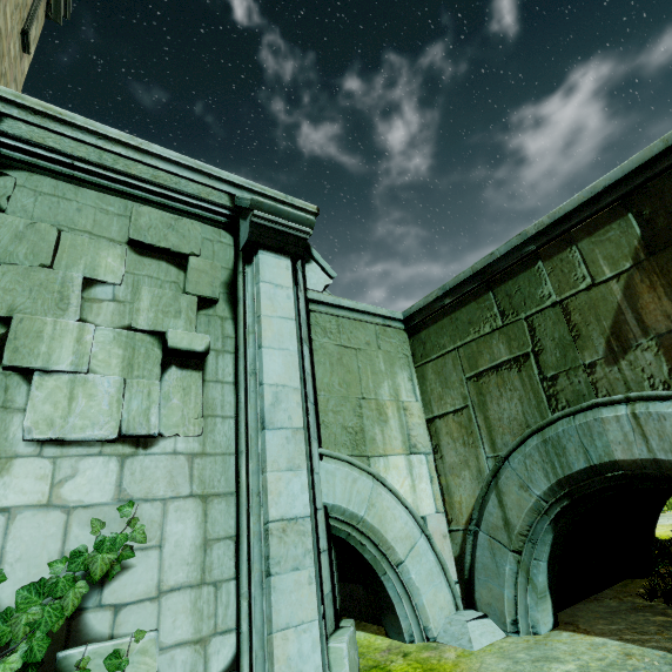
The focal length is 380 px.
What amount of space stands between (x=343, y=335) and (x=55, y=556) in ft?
14.1

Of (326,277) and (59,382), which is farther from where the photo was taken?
(326,277)

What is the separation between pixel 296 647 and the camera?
10.8 feet

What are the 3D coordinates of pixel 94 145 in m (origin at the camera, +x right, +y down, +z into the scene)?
(-2.82, -2.22, 4.44)

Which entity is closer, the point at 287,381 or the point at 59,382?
the point at 59,382

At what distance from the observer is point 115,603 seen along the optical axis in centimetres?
307

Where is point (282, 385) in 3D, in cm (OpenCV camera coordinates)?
(-61, 58, 432)

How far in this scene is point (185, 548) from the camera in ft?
11.5

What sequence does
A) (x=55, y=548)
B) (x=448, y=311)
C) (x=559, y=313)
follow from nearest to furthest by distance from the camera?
(x=55, y=548) → (x=559, y=313) → (x=448, y=311)

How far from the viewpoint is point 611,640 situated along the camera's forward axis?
159 inches

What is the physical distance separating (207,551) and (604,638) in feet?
14.6

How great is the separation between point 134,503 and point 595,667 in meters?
4.55

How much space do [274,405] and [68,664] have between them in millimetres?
2536

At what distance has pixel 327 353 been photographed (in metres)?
5.76

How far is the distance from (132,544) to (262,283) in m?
3.04

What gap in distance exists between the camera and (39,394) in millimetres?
3308

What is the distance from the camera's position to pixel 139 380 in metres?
3.74

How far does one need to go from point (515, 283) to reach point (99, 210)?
5.41 meters

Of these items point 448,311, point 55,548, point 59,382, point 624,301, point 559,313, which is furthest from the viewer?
point 448,311

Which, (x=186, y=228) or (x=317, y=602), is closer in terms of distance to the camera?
(x=317, y=602)

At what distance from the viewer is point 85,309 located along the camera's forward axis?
12.8 ft

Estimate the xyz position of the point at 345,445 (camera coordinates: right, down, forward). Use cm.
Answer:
(14, 155, 526)

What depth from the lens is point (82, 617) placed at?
9.63 ft
